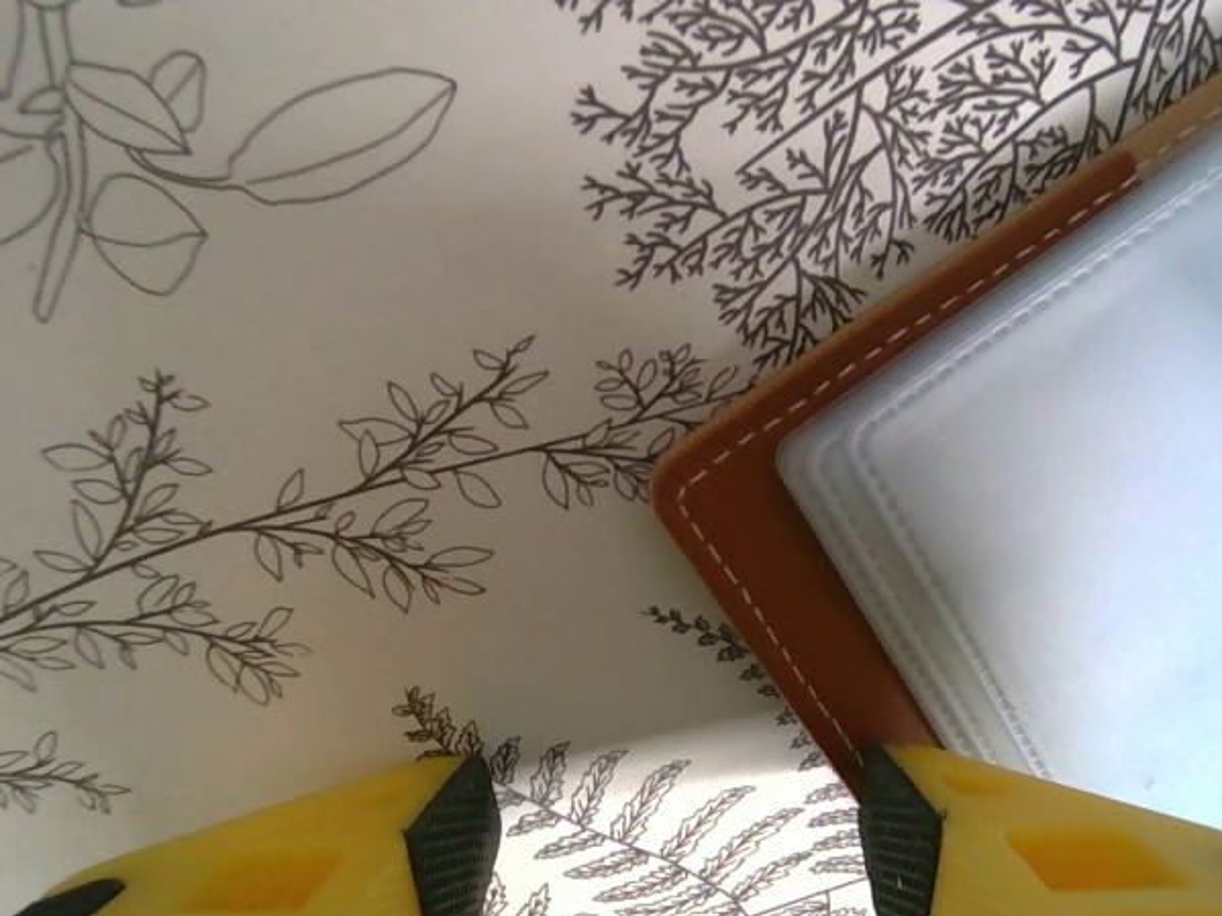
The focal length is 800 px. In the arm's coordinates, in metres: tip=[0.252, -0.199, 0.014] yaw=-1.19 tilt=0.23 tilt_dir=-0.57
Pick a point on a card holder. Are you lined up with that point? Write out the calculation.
Card holder: at (868, 662)
Spot straight below the gripper: (670, 766)
Offset right in the picture ~ 0.021 m
Offset up in the picture ~ 0.017 m
Picture right, in the arm's axes = (cos(yaw), sin(yaw)) = (cos(-1.19), sin(-1.19)) = (0.372, -0.928)
Picture up, in the arm's axes = (-sin(yaw), cos(yaw)) = (0.928, 0.372)
Move = offset right * picture right + offset up * picture up = 0.021 * (0.372, -0.928) + 0.017 * (0.928, 0.372) = (0.024, -0.013) m
New position = tip + move = (0.252, -0.199) + (0.024, -0.013) = (0.276, -0.212) m
Distance to move = sqrt(0.024**2 + (-0.013)**2) = 0.027 m
Lined up (within 0.02 m)? 0.027 >= 0.02, so no
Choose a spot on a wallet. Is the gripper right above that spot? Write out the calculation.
Wallet: at (1000, 529)
Spot straight below the gripper: (670, 766)
Offset right in the picture ~ 0.032 m
Offset up in the picture ~ 0.032 m
Picture right, in the arm's axes = (cos(yaw), sin(yaw)) = (cos(-1.19), sin(-1.19)) = (0.372, -0.928)
Picture up, in the arm's axes = (-sin(yaw), cos(yaw)) = (0.928, 0.372)
Move = offset right * picture right + offset up * picture up = 0.032 * (0.372, -0.928) + 0.032 * (0.928, 0.372) = (0.042, -0.018) m
New position = tip + move = (0.252, -0.199) + (0.042, -0.018) = (0.294, -0.217) m
Distance to move = sqrt(0.042**2 + (-0.018)**2) = 0.046 m
Lined up (within 0.02 m)? 0.046 >= 0.02, so no
